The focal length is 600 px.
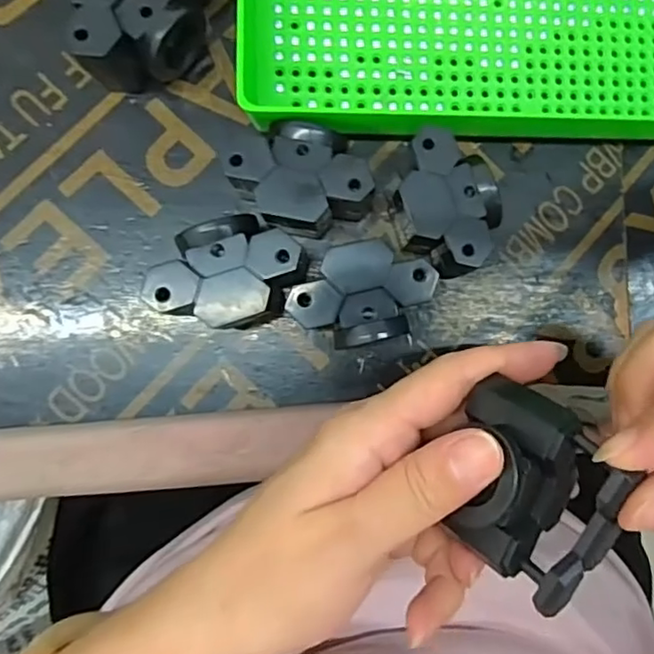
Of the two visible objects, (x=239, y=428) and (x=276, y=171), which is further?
(x=239, y=428)

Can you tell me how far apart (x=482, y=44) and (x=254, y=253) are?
14.1cm

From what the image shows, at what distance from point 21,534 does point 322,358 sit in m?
0.239

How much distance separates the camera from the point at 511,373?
0.216m

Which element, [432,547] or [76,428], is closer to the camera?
[432,547]

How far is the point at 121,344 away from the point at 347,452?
4.89 inches

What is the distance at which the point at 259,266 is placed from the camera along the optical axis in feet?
0.761

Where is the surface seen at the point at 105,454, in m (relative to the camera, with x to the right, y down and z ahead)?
(-0.086, 0.050, 0.267)

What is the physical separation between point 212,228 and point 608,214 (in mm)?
180

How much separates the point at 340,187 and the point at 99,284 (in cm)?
11.4

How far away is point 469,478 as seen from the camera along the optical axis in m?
0.187

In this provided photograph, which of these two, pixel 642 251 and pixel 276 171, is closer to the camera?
pixel 276 171

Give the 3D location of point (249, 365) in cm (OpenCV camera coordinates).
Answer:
(-3.2, 1.6, 27.3)

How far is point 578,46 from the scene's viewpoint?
0.255 m

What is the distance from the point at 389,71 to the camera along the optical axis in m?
0.258

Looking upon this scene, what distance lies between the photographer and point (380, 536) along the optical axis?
18.7 cm

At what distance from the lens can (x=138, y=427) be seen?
268 millimetres

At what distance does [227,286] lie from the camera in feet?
0.763

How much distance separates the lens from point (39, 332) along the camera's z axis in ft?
0.904

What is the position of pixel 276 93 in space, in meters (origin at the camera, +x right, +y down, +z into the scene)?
(-0.020, -0.101, 0.260)

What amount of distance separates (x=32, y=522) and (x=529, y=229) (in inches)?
13.32
